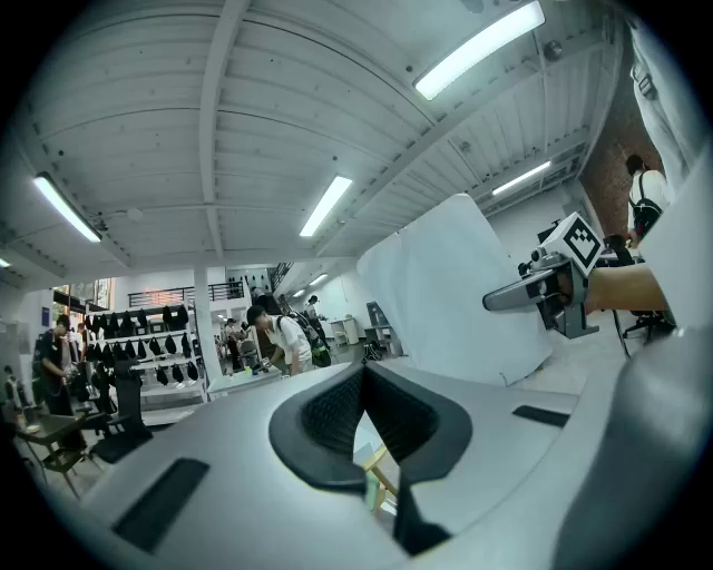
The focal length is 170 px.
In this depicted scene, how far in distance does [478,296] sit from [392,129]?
6.384 feet

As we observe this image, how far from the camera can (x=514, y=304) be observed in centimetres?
16.8

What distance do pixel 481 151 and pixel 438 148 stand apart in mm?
762

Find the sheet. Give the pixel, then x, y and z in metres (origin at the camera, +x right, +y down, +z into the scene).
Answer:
(446, 291), at (0.127, 0.012, 0.226)

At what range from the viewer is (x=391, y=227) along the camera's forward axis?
12.191ft

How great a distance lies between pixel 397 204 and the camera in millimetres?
2820

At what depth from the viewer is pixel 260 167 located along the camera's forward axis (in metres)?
1.41

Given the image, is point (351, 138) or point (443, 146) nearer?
point (351, 138)

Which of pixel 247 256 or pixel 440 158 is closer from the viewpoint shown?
pixel 440 158

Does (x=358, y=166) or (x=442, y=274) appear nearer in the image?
(x=442, y=274)

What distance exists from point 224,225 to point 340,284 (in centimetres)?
317.9

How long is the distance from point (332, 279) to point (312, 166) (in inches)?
135.84

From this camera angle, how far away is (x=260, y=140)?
3.673ft

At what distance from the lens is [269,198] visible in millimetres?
1895

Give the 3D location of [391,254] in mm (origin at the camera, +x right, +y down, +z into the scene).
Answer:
(52, -44, 253)

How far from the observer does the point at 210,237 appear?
2161 mm

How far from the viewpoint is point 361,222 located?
3.16 meters

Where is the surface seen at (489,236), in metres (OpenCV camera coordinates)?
(0.187, -0.066, 0.199)
